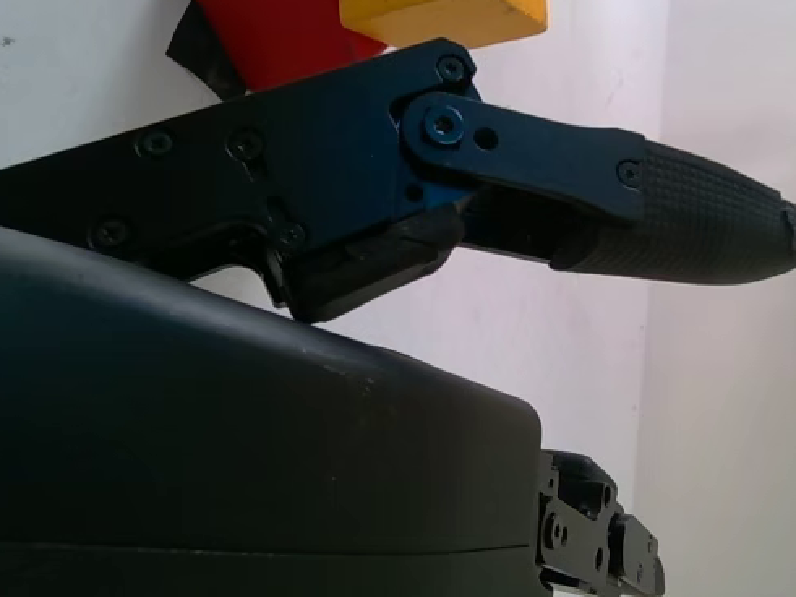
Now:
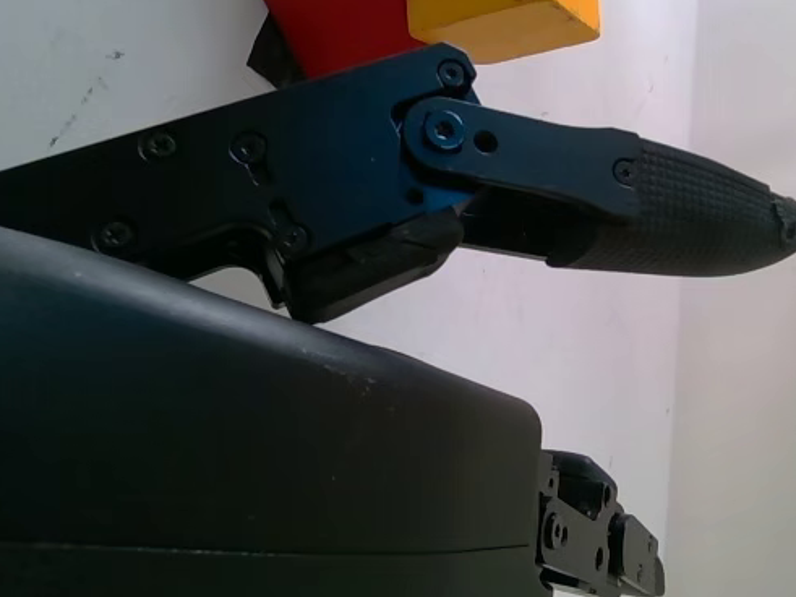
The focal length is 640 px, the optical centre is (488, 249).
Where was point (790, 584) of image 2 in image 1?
[753, 581]
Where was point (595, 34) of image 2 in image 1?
[542, 27]
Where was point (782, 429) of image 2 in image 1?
[747, 426]
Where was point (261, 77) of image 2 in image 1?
[183, 67]
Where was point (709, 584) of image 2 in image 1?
[673, 582]
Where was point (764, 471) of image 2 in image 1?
[729, 468]
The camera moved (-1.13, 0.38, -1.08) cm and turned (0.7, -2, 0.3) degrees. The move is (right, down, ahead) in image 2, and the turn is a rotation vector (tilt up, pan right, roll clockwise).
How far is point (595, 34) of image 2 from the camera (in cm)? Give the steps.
Match in image 1: (542, 27)
Lens distortion: small
With the camera's turn undone = (542, 27) rotated by (-0.7, 2, -0.3) degrees = (563, 35)
Parallax in x = 563 - 595 = -32 px
Pixels from centre = 563 - 488 = 75 px
Depth = (focal length × move right - pixels from centre × move ahead) / parallax = (640 × (-1.13) - 75 × (-1.08)) / (-32) = (-723.2 - (-81)) / (-32) = -642.2 / (-32) = 20.1 cm
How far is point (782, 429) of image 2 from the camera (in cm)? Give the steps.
Match in image 1: (747, 426)
Lens distortion: small
With the camera's turn undone = (747, 426) rotated by (-0.7, 2, -0.3) degrees = (775, 436)
Parallax in x = 775 - 782 = -7 px, too small to triangulate
Depth by eye ≈ 64.8 cm
